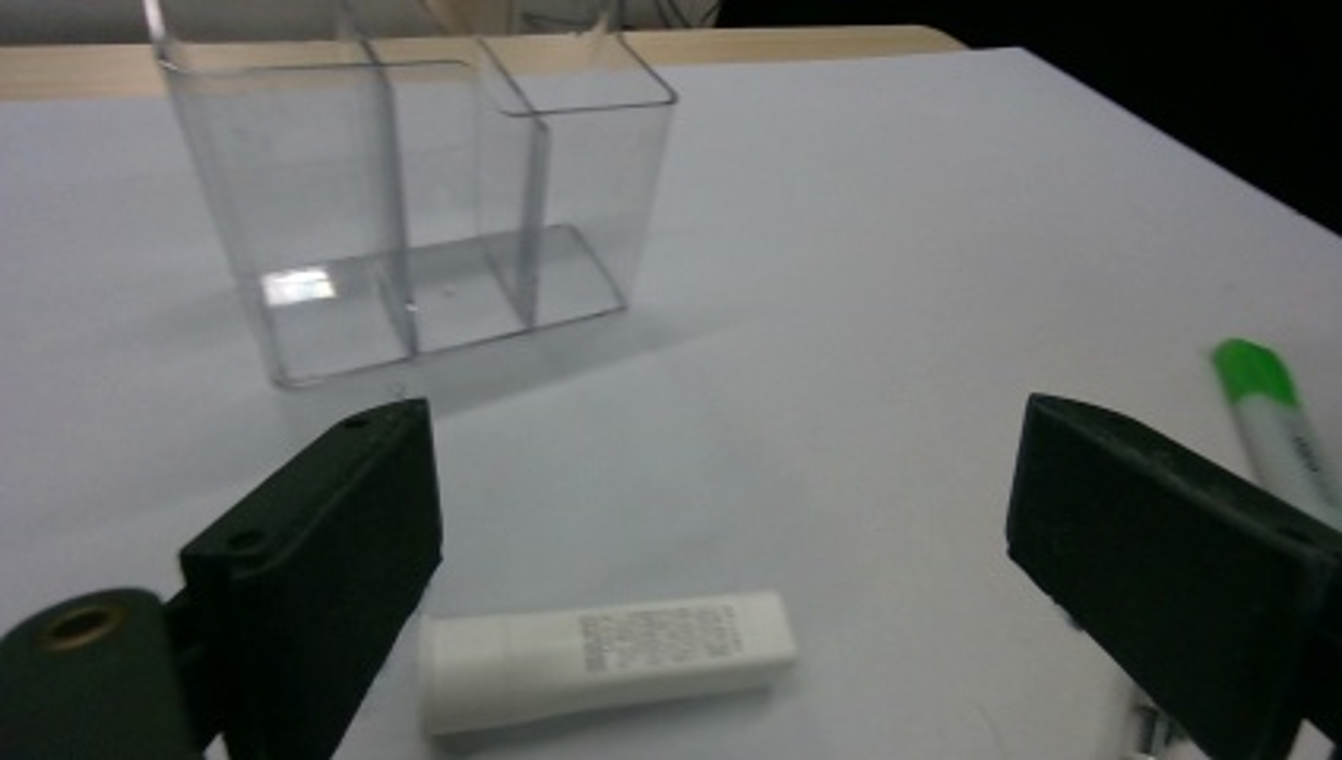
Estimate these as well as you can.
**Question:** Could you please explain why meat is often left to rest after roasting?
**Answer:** Resting lets the juices settle back through the meat, so less is lost when it is carved.

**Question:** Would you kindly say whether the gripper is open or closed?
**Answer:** The gripper is open, with its two dark jaws spread apart.

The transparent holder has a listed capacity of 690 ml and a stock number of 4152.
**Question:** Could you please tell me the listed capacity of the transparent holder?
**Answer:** The listed capacity of the transparent holder is 690 ml.

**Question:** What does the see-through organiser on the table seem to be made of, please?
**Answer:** It seems to be made of clear plastic.

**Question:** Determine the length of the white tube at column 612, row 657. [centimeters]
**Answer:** ~8.7 centimeters.

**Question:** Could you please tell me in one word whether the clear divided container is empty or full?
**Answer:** Empty

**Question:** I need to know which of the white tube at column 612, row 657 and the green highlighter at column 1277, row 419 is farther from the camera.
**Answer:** The green highlighter.

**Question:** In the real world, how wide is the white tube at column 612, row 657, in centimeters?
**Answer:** ~2.2 centimeters.

